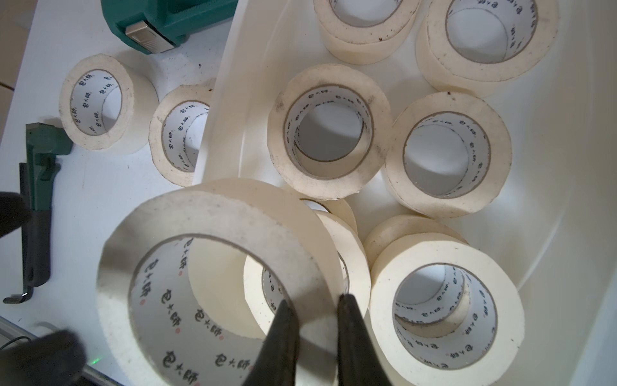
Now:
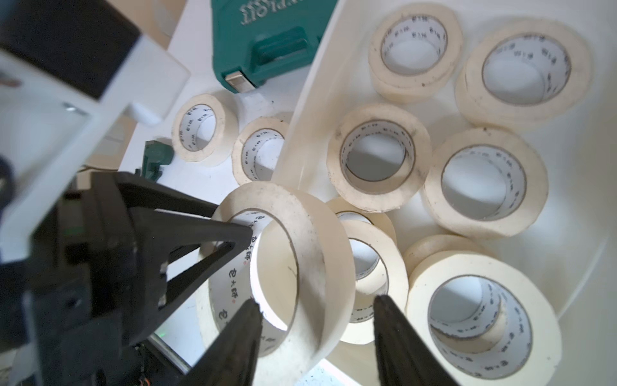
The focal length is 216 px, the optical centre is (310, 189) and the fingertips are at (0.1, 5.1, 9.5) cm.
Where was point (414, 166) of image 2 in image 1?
[372, 142]
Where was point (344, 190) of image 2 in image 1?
[291, 177]
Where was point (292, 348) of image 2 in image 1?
out of view
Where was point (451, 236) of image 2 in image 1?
[414, 218]
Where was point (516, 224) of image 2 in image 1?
[480, 199]
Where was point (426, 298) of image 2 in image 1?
[390, 295]
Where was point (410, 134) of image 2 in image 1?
[367, 102]
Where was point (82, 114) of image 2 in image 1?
out of view
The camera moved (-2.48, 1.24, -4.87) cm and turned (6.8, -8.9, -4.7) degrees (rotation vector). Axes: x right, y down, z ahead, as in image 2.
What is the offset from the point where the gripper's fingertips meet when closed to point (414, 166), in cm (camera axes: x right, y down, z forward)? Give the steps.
Same point in image 1: (372, 142)
Lens distortion: small
Without the rotation = (372, 142) rotated by (-6.8, 8.9, 4.7) degrees = (412, 173)
Disparity in y = 173 - 166 = 7 px, too small to triangulate
Depth: about 23.1 cm
Right of the camera: about 11.1 cm
Down from the camera: about -2.2 cm
From the fingertips = (right, down, depth) - fingertips = (11.1, -2.2, 23.1) - (0.1, 5.1, 9.5) = (11.0, -7.3, 13.6) cm
Between the fingers? no
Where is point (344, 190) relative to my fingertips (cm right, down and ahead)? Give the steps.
Same point in image 1: (291, 177)
Lens distortion: small
Without the rotation = (291, 177) rotated by (-6.8, 8.9, 4.7) degrees = (325, 203)
Disparity in x = 325 - 344 = -19 px
Pixels from centre = 325 - 310 = 15 px
Depth = (focal length * move right - pixels from centre * move ahead) / disparity = (216 * (-2.48) - 15 * (-4.87)) / (-19) = (-535.68 - (-73.05)) / (-19) = -462.63 / (-19) = 24.3 cm
Right of the camera = (x - centre x) * depth / focal length = (344 - 310) * 24.3 / 216 = 3.8 cm
Down from the camera = (y - centre y) * depth / focal length = (190 - 189) * 24.3 / 216 = 0.1 cm
From the fingertips = (right, down, depth) - fingertips = (3.8, 0.1, 24.3) - (0.1, 5.1, 9.5) = (3.7, -5.0, 14.8) cm
Between the fingers? no
